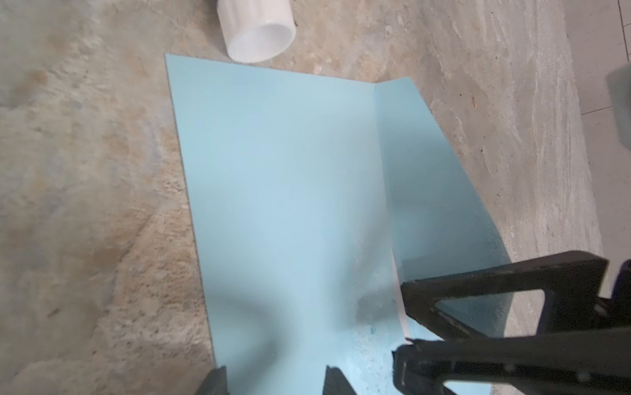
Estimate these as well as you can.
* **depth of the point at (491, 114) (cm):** 27.0
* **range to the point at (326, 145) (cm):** 13.7
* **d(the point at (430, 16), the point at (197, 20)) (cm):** 17.5
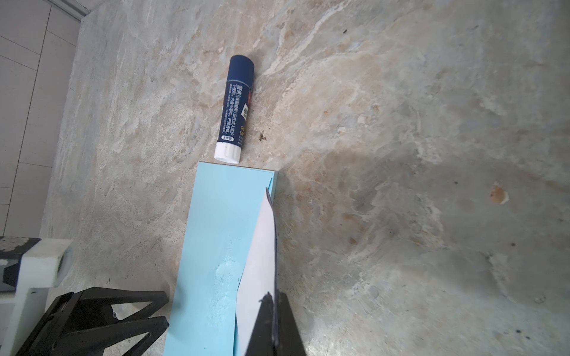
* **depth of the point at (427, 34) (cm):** 14.4
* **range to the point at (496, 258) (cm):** 11.6
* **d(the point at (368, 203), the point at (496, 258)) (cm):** 7.3
